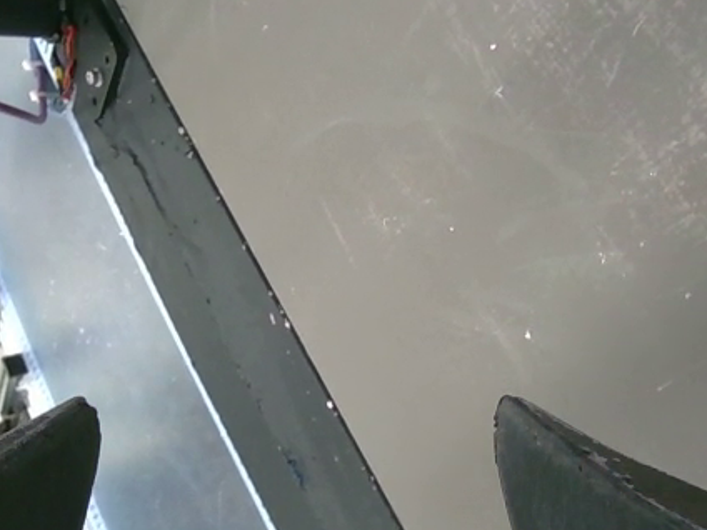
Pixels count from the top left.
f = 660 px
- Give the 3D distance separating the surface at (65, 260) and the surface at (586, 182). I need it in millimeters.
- 531 millimeters
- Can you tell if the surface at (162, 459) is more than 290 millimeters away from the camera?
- yes
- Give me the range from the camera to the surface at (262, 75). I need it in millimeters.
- 358 millimeters
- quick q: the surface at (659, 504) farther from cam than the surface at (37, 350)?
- no
